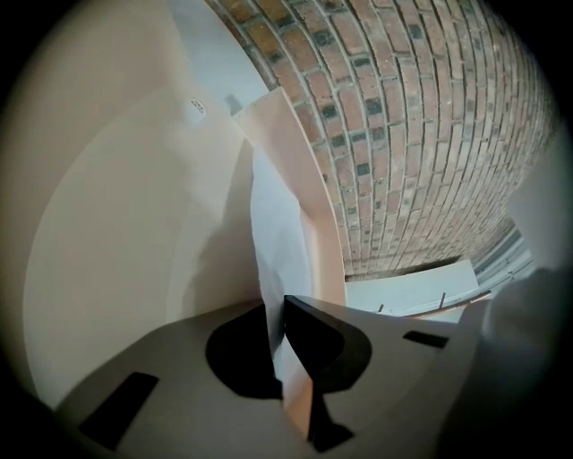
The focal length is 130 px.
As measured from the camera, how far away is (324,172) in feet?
1.352

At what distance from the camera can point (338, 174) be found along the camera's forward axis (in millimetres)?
408

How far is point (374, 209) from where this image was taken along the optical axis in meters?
0.492

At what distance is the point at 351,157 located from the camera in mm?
355

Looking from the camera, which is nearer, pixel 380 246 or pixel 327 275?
pixel 327 275

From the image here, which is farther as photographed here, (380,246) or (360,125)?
(380,246)

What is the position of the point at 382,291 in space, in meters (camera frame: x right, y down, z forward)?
(0.790, 0.499, 0.881)

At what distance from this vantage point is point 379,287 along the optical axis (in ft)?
2.995

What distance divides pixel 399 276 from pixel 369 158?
102.0 centimetres

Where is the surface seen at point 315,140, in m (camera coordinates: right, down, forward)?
(0.090, -0.251, 0.336)

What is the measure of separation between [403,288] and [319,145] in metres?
1.168

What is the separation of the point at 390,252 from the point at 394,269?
0.352 m

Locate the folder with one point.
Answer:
(107, 197)

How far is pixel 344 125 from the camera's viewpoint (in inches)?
11.37

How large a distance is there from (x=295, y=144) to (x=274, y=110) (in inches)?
1.47

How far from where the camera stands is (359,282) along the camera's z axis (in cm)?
100.9

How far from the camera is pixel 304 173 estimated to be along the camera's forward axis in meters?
0.150

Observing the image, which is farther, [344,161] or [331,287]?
[344,161]
